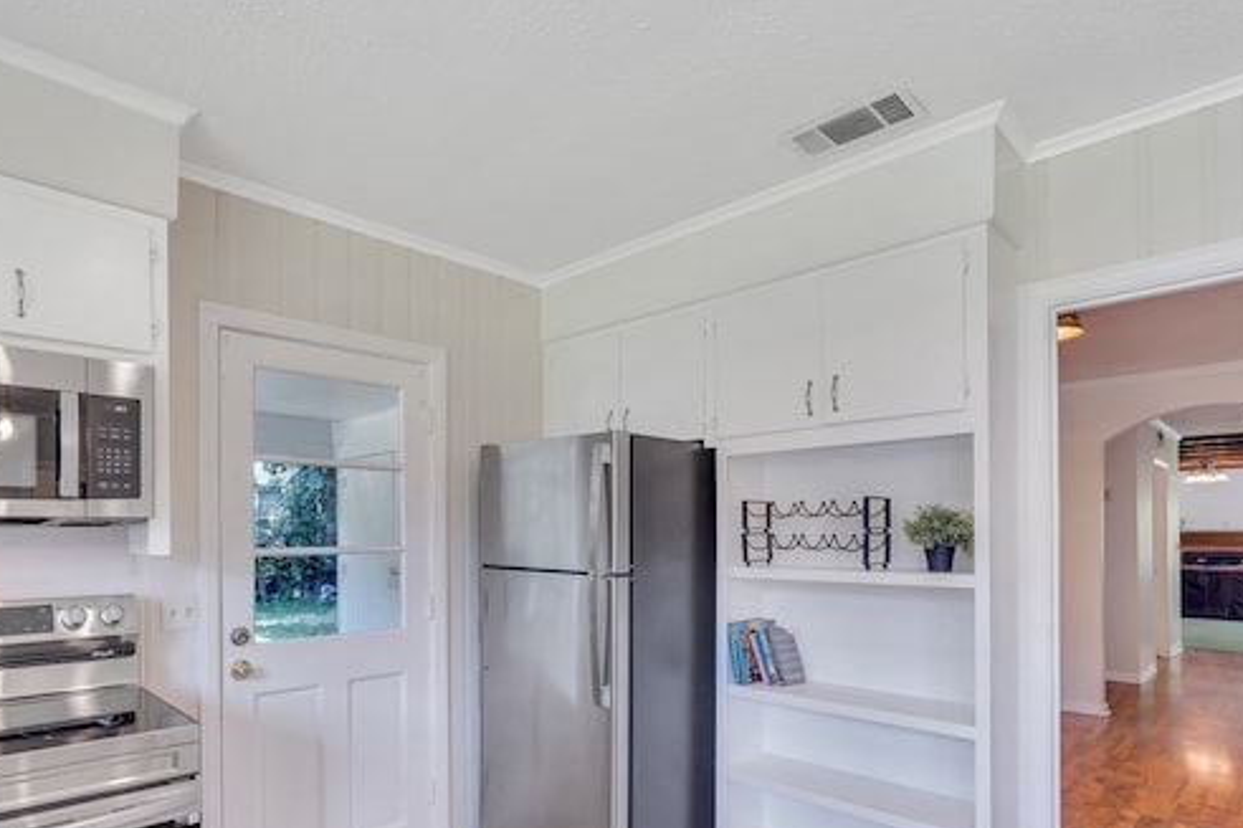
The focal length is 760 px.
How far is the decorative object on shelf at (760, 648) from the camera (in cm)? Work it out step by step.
Edges: (727, 654), (800, 654)
Real span ~ 26.8 cm
Span in the image = 800 - 727 = 73 px
Depth = focal length * real span / span in the image = 760 * 26.8 / 73 = 279.0 cm
